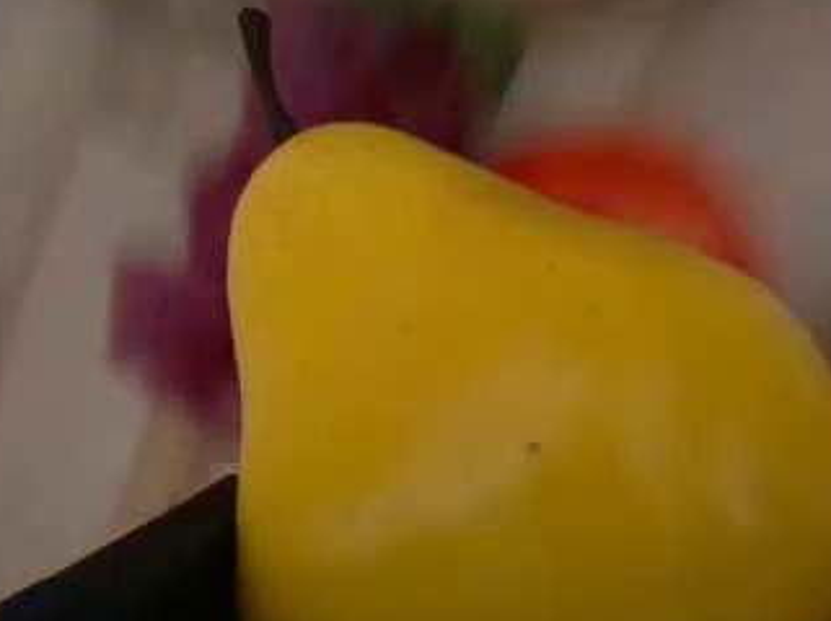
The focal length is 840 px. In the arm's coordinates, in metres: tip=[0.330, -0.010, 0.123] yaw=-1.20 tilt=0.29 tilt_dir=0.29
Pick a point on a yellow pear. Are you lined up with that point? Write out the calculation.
Yellow pear: pixel (526, 461)
Going straight down, the gripper lands at: (541, 524)
Offset right in the picture ≈ -0.005 m
Offset up in the picture ≈ 0.014 m
Picture right, in the arm's axes = (cos(yaw), sin(yaw)) = (cos(-1.20), sin(-1.20)) = (0.362, -0.932)
Picture up, in the arm's axes = (-sin(yaw), cos(yaw)) = (0.932, 0.362)
Move = offset right · picture right + offset up · picture up = -0.005 · (0.362, -0.932) + 0.014 · (0.932, 0.362) = (0.011, 0.010) m
Goal = tip + move = (0.330, -0.010) + (0.011, 0.010) = (0.341, 0.000) m
Length of the move = √(0.011² + 0.010²) = 0.015 m
Lined up (within 0.02 m)? 0.015 < 0.02, so yes
